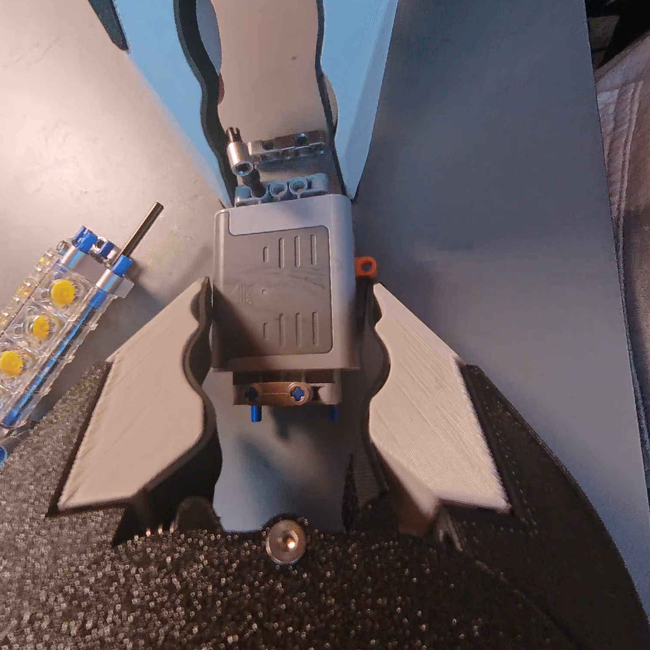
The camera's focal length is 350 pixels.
Input: depth of the grey table at pixel (461, 175)
Measure in centimeters. A rough figure will do. Answer in a sentence.
Output: That's 16 centimeters.
Input: The grey battery box at pixel (281, 292) closer than the surface at (625, 58)? Yes or no?
Output: yes
Input: What distance separates the brick-built engine model at pixel (34, 332) from the camera, in centimeters? A rough figure will do. Answer in a sentence.
Output: The brick-built engine model at pixel (34, 332) sits about 12 centimeters away.
Input: I need to know if the black axle at pixel (241, 161) is closer than 6 centimeters to the camera. Yes or no?
Output: no
Input: Depth of the surface at (143, 36) from the viewer, in centimeters? A rough figure will do. Answer in a sentence.
Output: I'd say 10 centimeters.
Input: I need to know which is nearer the camera, the light grey beam at pixel (281, 193) or the surface at (11, 11). Answer in a sentence.
Output: The closer one is the light grey beam at pixel (281, 193).
Input: What depth would a depth sensor at the camera report for the surface at (240, 211), in centimeters? A rough figure will do. Tell me briefly.
Output: 13 centimeters, roughly.
